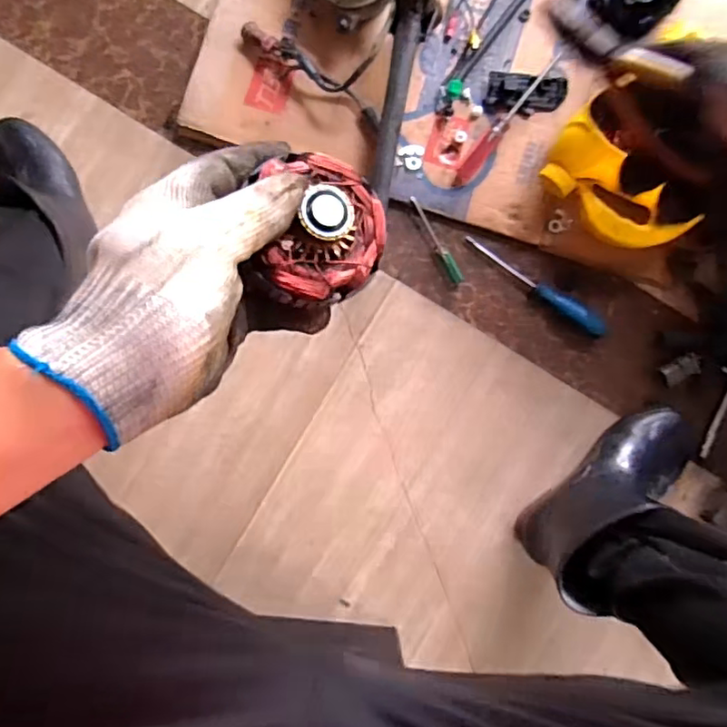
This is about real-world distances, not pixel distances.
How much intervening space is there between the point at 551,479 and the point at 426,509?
162mm

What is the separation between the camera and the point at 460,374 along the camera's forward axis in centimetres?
75.2

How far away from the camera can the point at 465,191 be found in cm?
72.8

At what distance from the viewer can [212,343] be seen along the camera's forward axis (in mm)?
250

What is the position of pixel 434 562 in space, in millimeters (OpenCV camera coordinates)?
(87, 241, 767)

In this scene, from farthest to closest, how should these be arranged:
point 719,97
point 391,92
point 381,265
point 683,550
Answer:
point 381,265 > point 391,92 > point 683,550 > point 719,97

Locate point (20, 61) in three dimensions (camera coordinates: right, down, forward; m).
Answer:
(-0.420, -0.370, 0.724)

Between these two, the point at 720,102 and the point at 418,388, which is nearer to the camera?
the point at 720,102

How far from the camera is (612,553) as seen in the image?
1.972 feet

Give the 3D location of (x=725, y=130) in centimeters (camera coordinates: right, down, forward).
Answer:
(14.6, -9.4, 23.7)

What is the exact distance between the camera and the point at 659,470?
0.72 metres

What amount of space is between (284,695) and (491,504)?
442 millimetres

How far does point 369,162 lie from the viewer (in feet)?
2.34

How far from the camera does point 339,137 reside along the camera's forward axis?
2.340 ft

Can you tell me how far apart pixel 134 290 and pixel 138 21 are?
0.66 metres

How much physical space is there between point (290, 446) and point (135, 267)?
0.54 metres

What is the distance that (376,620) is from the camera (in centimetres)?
76.9

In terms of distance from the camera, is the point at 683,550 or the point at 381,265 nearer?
the point at 683,550

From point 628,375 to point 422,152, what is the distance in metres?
0.38

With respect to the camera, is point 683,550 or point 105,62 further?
point 105,62

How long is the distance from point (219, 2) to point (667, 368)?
0.71 meters

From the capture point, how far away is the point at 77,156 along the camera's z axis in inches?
28.46

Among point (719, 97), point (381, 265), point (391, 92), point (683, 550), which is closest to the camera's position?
point (719, 97)
